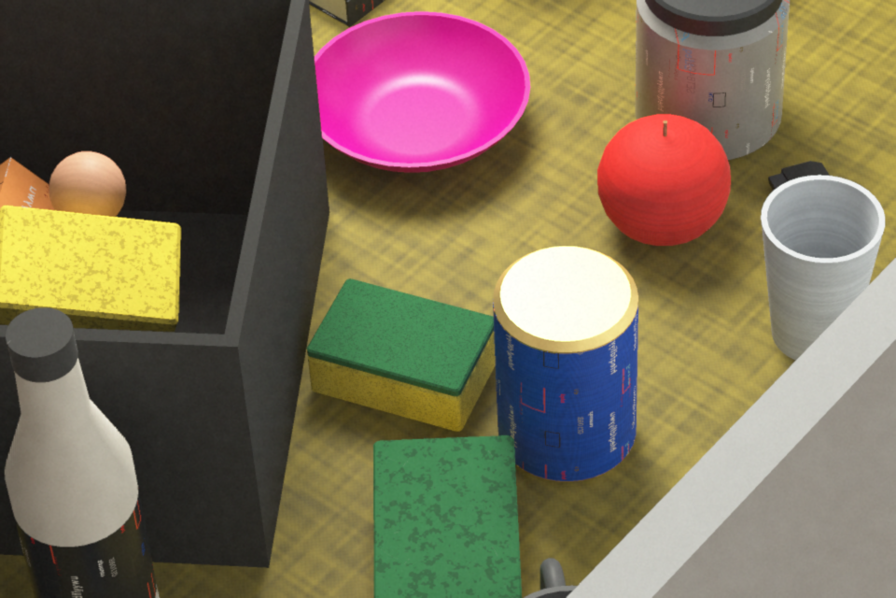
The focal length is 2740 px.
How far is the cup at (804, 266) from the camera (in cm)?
144.6
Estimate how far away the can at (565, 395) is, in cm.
147.5
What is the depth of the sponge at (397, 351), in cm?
149.5
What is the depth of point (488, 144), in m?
1.581
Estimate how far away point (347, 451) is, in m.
1.467
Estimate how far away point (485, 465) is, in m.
1.414
